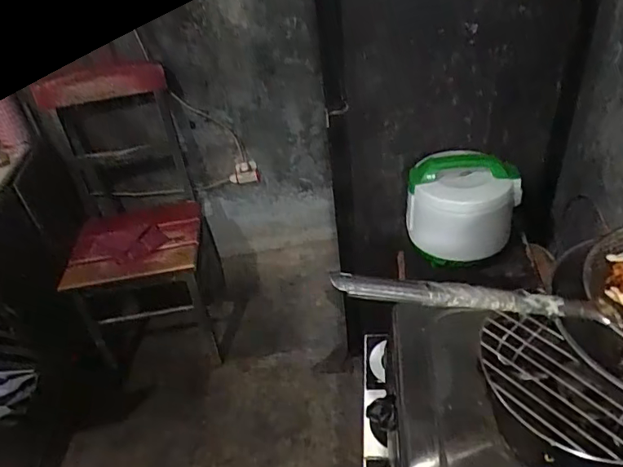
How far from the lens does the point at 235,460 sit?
139.1 cm

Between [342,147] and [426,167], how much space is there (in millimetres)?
202

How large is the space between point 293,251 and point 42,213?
2.713ft

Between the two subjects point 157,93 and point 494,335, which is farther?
point 157,93

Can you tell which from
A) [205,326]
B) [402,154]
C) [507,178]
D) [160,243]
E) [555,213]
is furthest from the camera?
[205,326]

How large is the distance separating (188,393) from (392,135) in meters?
1.00

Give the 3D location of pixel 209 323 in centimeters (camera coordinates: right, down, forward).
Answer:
(-33.1, 29.3, 165.2)

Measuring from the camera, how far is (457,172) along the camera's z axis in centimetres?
102.0

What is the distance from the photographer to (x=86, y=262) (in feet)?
4.66

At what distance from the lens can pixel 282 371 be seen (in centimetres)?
161.1

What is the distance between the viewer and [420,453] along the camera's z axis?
61.8 cm

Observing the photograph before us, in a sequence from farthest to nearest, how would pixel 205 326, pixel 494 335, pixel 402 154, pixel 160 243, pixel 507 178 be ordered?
pixel 205 326 → pixel 160 243 → pixel 402 154 → pixel 507 178 → pixel 494 335

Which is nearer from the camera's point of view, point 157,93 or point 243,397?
point 157,93

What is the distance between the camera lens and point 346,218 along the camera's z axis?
1.32 meters

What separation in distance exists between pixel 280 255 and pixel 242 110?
66.2 centimetres

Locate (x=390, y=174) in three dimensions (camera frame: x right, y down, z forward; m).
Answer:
(0.181, -0.135, 1.160)

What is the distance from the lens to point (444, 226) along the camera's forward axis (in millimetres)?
1000

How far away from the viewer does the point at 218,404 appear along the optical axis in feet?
4.99

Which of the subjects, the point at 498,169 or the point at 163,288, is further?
the point at 163,288

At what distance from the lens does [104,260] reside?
141.9cm

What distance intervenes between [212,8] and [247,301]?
37.06 inches

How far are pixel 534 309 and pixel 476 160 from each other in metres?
0.59

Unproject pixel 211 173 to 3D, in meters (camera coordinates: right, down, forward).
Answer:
(-0.312, -0.189, 1.598)
